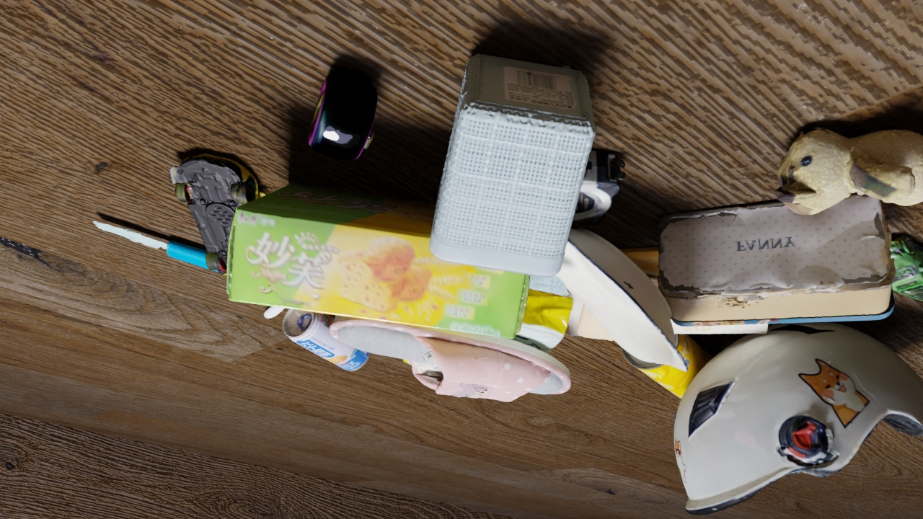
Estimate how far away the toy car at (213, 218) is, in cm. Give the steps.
Opposite edges: (178, 165), (225, 271)
Real size ≈ 10.7 cm
Size in pixels = √((225 - 178)² + (271 - 165)²) = 116 px
Focal length ≈ 660 px
Depth = focal length · real size / size in pixels = 660 · 10.7 / 116 = 60.9 cm
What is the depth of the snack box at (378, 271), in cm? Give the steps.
Opposite edges: (229, 239), (529, 281)
Real size ≈ 24.3 cm
Size in pixels = √((529 - 229)² + (281 - 239)²) = 303 px
Depth = focal length · real size / size in pixels = 660 · 24.3 / 303 = 52.9 cm
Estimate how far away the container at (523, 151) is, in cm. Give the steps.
Opposite edges: (534, 62), (492, 269)
Real size ≈ 13.7 cm
Size in pixels = √((534 - 492)² + (269 - 62)²) = 211 px
Depth = focal length · real size / size in pixels = 660 · 13.7 / 211 = 42.9 cm
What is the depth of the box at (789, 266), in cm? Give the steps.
Opposite edges: (658, 268), (891, 257)
Real size ≈ 18.9 cm
Size in pixels = √((891 - 658)² + (268 - 257)²) = 233 px
Depth = focal length · real size / size in pixels = 660 · 18.9 / 233 = 53.5 cm
